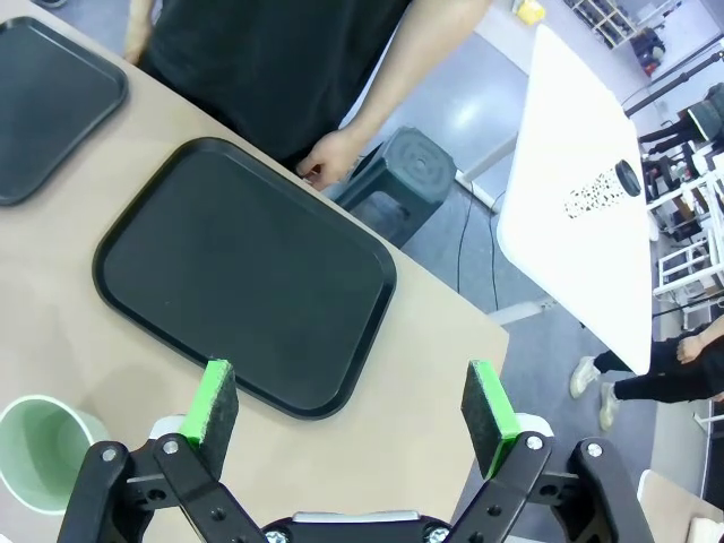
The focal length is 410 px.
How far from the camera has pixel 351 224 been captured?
0.565 metres

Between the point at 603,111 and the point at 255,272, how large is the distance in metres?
1.386

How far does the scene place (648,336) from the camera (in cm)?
93.1

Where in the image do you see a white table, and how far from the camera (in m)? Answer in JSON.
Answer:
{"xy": [566, 125], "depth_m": 1.008}

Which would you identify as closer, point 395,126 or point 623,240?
point 623,240

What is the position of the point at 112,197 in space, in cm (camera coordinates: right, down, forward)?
(-30.8, -10.5, 43.0)

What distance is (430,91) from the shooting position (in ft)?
6.886

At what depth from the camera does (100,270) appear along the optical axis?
0.395 meters

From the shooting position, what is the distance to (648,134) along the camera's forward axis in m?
3.735

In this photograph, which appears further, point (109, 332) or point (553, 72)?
point (553, 72)

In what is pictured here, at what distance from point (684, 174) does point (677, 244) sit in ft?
2.558

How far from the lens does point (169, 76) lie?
51.9 centimetres

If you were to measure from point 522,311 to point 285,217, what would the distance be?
0.733m

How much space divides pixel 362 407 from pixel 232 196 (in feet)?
1.043

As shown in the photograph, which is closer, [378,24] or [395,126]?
[378,24]

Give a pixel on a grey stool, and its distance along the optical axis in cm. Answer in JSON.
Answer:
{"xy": [413, 170], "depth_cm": 128.7}

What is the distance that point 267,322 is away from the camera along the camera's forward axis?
0.476 meters

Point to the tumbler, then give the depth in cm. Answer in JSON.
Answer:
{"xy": [44, 449], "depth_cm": 28.3}

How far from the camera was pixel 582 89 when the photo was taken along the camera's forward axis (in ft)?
3.866

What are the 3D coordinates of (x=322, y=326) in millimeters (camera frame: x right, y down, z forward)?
(-50, 54, 506)
